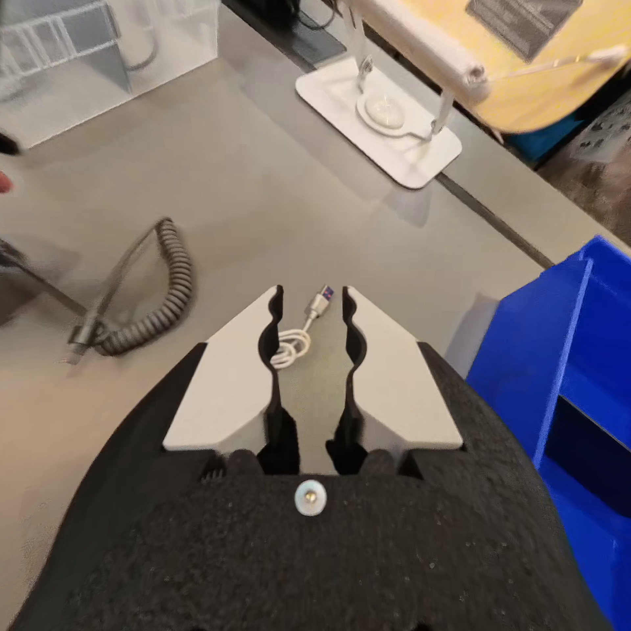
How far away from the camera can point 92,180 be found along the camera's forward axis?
244 millimetres

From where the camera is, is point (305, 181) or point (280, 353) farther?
point (305, 181)

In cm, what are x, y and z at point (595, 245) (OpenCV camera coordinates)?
(24.2, -6.0, 22.9)

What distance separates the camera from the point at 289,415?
215 mm

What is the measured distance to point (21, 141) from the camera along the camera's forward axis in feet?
0.768

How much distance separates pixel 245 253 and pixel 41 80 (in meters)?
0.208

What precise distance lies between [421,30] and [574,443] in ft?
1.184

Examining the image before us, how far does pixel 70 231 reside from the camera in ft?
0.734

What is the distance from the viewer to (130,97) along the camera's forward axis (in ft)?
0.936

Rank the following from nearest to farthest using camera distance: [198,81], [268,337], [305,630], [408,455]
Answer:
[305,630], [408,455], [268,337], [198,81]

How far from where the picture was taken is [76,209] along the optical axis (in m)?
0.232

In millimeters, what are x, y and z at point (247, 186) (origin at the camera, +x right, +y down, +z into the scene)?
(-73, -139, 285)

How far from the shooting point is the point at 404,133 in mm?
371

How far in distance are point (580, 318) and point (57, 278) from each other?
0.485 m

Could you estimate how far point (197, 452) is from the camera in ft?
0.201

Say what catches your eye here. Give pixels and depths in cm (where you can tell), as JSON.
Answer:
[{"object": "blue bin", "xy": [546, 375], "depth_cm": 16.8}, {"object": "tilted wooden board", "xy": [546, 68], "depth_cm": 20.7}, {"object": "dark coiled cable", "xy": [171, 290]}, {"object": "grey table", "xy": [239, 191], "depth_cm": 28.1}, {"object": "white stand", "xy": [375, 116], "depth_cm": 36.3}, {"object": "clear plastic box", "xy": [102, 61]}]

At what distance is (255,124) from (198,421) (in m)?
0.363

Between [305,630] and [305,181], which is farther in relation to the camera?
[305,181]
